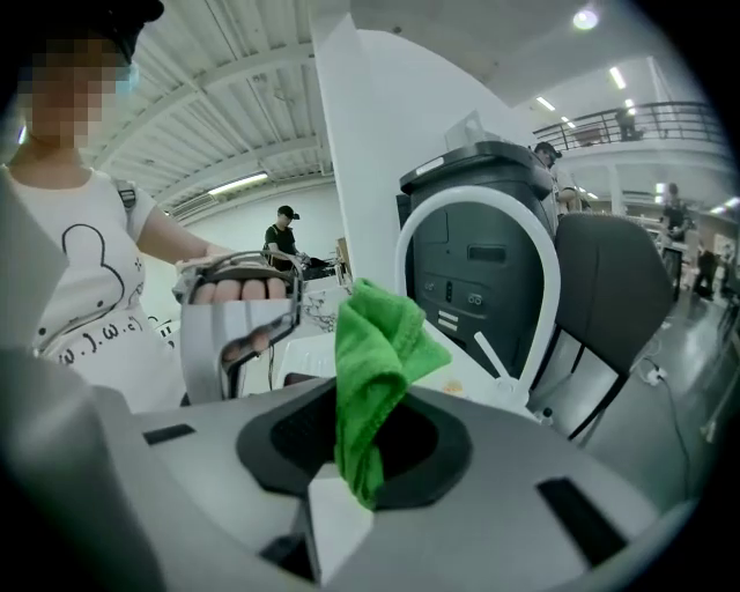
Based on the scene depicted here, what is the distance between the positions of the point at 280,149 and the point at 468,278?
10.525 ft

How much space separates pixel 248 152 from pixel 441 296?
347.1 cm

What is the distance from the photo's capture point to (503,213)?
0.394 m

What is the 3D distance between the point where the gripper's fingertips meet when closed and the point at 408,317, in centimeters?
5.5

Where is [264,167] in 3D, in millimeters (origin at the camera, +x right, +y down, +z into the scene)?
(-1713, -2266, 2459)

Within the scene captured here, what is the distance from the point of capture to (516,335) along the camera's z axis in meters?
0.448

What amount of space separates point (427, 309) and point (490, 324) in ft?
1.040

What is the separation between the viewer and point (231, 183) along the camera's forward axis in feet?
8.060

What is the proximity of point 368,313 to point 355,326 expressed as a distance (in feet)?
0.033

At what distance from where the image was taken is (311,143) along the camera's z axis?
7.224 feet

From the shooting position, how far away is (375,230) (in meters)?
0.759

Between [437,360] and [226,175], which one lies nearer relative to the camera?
[437,360]

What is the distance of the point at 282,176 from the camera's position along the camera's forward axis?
3.174 meters

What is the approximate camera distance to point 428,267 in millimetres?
736

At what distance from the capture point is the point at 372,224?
0.750 meters

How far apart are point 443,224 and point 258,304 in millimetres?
662

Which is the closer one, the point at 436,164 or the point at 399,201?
the point at 436,164

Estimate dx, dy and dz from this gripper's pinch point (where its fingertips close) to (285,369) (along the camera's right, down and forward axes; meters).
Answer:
(-0.207, 0.158, 0.343)

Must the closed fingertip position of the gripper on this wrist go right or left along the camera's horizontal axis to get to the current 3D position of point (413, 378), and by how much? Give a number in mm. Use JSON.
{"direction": "right", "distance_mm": 34}

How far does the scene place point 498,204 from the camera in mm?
124

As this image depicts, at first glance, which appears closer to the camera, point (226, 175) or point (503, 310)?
point (503, 310)

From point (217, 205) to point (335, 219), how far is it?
272.3cm

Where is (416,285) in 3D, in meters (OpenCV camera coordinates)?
(0.277, -0.047, 0.841)

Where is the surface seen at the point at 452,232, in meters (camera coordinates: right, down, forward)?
(0.326, -0.219, 0.561)

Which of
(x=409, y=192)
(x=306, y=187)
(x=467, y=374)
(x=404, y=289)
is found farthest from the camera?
(x=306, y=187)

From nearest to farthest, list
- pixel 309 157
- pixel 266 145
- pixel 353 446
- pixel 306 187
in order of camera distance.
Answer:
pixel 353 446 < pixel 266 145 < pixel 309 157 < pixel 306 187

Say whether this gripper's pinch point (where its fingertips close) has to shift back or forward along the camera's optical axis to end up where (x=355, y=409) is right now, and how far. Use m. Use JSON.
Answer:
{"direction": "back", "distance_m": 0.029}
